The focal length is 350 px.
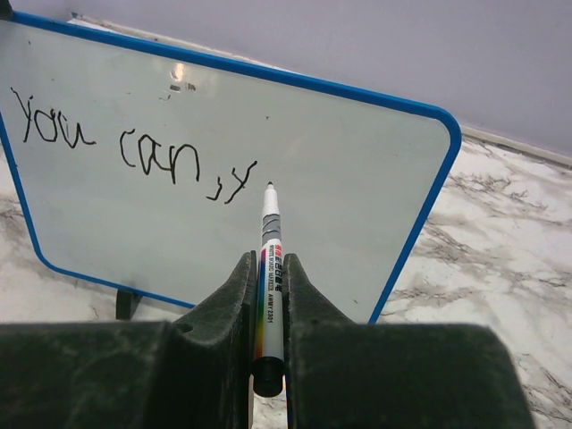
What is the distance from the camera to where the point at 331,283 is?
26.6cm

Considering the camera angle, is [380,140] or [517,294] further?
[517,294]

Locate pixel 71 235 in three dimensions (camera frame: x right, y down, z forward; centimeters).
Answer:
(-18.0, 1.5, 28.7)

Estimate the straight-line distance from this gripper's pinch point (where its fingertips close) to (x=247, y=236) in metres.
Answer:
0.112

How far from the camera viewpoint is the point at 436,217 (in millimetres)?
435

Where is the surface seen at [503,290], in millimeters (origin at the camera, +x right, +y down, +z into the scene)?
(235, 80, 380)

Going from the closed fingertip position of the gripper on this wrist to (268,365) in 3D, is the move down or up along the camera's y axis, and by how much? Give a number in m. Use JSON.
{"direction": "down", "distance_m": 0.021}

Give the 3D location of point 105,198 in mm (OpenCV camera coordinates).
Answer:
(-137, -14, 261)

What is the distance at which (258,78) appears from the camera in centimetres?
19.5

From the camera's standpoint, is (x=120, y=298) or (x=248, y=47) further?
(x=248, y=47)

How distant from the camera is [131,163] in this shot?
24.0cm

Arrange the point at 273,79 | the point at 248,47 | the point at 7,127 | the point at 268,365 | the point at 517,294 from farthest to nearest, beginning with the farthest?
the point at 248,47, the point at 517,294, the point at 7,127, the point at 273,79, the point at 268,365

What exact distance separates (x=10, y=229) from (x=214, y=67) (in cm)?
30.9

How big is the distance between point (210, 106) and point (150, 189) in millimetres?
81

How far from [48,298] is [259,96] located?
275 millimetres

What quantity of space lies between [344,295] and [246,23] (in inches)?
20.25

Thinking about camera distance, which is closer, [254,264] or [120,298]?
[254,264]

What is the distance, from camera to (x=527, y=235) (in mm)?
434

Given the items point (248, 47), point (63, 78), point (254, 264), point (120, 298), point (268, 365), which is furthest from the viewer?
point (248, 47)

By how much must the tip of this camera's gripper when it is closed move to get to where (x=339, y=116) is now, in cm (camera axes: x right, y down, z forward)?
(3.5, -7.7, 5.0)

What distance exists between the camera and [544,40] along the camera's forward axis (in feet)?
1.517

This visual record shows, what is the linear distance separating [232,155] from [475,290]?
30.6 centimetres

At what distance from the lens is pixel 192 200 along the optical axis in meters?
0.249

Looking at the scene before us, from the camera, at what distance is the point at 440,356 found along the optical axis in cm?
3.2

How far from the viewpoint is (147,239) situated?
277 mm

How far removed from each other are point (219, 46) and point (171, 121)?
1.606ft

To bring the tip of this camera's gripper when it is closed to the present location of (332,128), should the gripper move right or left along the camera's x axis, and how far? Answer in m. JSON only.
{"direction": "right", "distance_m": 0.031}
